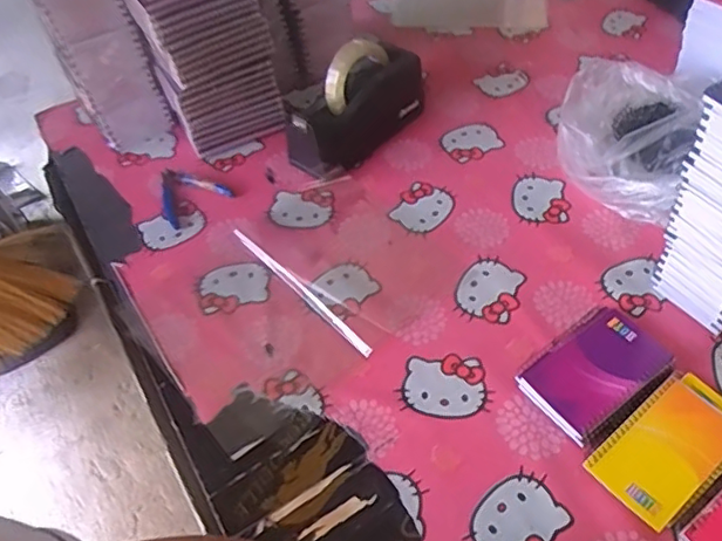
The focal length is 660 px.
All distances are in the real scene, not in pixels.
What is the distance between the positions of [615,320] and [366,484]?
295 mm

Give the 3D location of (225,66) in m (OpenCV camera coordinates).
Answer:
(-0.176, -0.271, 0.905)

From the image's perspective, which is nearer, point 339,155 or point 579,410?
point 579,410

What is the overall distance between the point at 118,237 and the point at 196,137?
177 mm

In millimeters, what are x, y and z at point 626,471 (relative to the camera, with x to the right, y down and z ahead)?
(231, 175, 555)

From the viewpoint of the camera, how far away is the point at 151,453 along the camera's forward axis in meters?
1.72

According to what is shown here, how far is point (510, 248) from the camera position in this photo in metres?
0.77

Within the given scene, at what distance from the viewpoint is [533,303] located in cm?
70.9

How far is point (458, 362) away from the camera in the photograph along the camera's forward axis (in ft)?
2.22

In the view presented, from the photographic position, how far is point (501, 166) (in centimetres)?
87.6

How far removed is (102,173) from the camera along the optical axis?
3.186ft

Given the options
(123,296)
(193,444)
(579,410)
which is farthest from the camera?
(123,296)

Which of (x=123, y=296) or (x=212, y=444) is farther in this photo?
(x=123, y=296)

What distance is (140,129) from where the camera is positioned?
1.01m

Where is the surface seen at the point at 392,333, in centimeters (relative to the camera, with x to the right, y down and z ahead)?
(3.5, 6.7, 71.2)

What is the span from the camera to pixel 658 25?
1.08 metres

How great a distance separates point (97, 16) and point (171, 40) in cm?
11.3

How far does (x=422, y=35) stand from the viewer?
1.14m

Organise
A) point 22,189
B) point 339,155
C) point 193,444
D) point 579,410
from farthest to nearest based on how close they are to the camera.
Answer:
point 22,189 → point 339,155 → point 193,444 → point 579,410

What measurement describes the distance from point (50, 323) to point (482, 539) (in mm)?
1632

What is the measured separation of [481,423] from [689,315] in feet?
0.83

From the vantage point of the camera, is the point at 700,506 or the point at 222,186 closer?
the point at 700,506

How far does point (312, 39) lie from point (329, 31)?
0.03m
